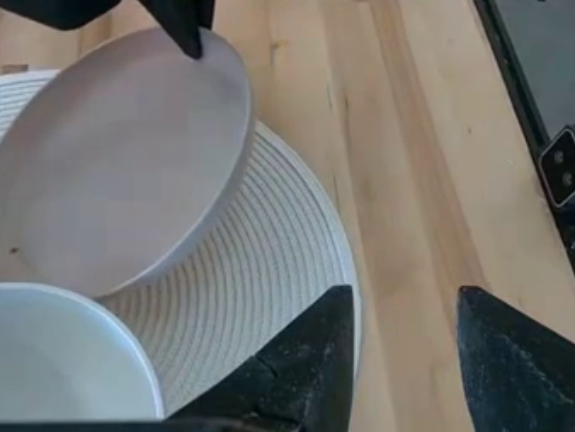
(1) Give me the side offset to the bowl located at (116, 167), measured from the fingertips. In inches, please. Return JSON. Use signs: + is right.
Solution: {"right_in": -6.3}
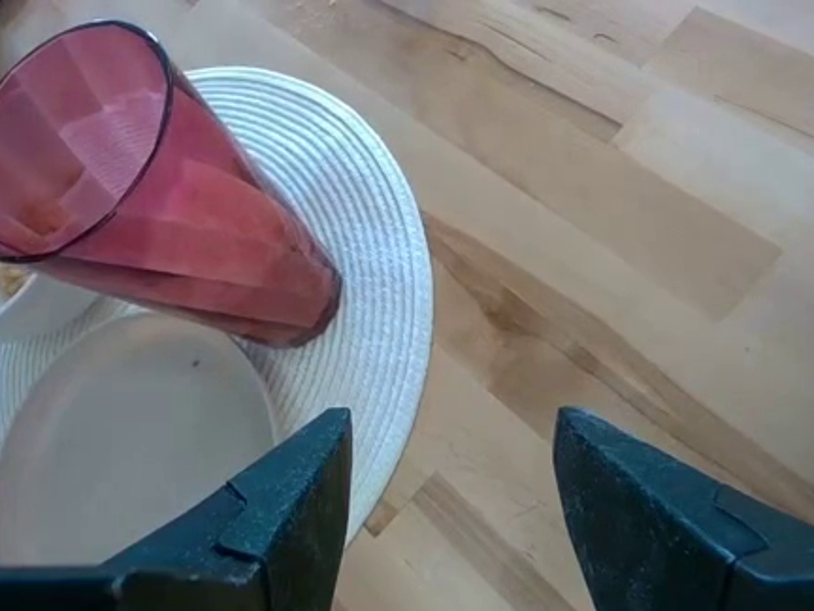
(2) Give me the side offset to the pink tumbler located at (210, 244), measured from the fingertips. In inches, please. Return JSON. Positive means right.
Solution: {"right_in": -3.3}
